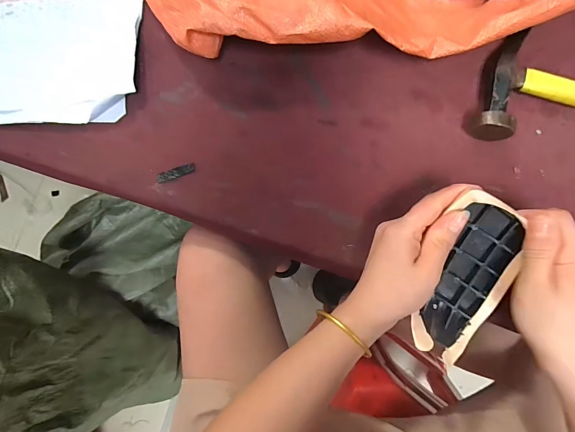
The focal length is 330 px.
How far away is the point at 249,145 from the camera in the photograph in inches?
13.50

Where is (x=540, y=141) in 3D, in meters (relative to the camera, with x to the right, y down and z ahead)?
(0.247, -0.073, 0.321)

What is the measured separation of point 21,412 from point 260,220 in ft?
1.496

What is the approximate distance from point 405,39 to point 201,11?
0.185 m

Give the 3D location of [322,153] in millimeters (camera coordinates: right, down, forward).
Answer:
(36, -63, 336)

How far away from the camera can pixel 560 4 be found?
0.892 feet

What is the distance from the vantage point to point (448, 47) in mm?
300

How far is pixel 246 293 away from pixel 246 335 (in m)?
0.047

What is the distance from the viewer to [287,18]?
28.8 cm

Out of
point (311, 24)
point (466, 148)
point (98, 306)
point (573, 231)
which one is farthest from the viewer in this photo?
point (98, 306)

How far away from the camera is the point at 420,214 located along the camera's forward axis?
26.3 centimetres

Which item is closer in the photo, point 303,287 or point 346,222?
point 346,222

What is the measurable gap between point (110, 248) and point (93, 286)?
0.108 meters

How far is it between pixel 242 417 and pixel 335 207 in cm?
19.7

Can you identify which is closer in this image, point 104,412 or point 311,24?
point 311,24

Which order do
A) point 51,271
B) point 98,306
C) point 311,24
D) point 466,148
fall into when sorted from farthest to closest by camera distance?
point 98,306, point 51,271, point 466,148, point 311,24

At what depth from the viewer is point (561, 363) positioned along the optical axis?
231 mm

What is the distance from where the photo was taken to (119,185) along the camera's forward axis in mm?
352

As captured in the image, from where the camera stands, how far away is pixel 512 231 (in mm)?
270

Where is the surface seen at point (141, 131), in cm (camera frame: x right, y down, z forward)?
(-15.7, -9.1, 35.4)

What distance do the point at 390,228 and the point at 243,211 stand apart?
0.480ft

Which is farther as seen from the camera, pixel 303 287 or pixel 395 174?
pixel 303 287

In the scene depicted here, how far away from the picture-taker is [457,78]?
1.093 feet
